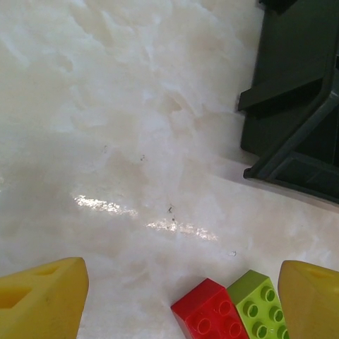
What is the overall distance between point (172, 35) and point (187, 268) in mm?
152

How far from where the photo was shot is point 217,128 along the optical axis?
0.635ft

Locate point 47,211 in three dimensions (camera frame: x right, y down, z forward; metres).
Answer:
(-0.064, 0.022, 0.147)

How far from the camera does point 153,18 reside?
179 millimetres

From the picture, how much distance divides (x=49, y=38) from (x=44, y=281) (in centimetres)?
13.1

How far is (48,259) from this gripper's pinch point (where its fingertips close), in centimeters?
8.7

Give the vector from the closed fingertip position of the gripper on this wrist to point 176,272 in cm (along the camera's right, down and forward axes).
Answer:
(0.0, 3.0, 8.1)

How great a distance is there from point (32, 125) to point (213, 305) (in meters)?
0.14

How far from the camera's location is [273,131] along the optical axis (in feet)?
0.54

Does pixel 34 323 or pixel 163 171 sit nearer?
pixel 34 323

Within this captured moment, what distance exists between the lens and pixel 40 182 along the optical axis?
147 millimetres

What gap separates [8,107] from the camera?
0.14 m

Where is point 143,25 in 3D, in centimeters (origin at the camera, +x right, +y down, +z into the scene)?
(-1.6, -9.0, 17.5)

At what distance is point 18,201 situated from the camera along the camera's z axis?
0.467ft

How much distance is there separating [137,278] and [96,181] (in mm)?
62

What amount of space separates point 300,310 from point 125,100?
138 mm

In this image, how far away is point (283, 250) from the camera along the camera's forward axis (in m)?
0.21

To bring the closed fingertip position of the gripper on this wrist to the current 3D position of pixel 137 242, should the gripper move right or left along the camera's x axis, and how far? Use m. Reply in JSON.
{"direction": "left", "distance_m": 0.023}

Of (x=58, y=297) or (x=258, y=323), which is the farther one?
(x=258, y=323)

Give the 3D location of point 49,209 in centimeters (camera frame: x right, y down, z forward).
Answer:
(-6.3, 2.1, 14.8)

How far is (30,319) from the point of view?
0.06m

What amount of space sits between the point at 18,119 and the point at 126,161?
60 mm

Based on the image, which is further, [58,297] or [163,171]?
[163,171]

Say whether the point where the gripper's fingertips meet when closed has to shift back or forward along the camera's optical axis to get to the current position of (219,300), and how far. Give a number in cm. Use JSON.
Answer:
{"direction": "forward", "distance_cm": 6.9}

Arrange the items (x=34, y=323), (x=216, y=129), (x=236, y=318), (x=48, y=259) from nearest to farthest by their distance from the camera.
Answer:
1. (x=34, y=323)
2. (x=48, y=259)
3. (x=236, y=318)
4. (x=216, y=129)

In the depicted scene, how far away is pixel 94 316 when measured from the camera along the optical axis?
153mm

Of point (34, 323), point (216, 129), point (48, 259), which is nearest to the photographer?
point (34, 323)
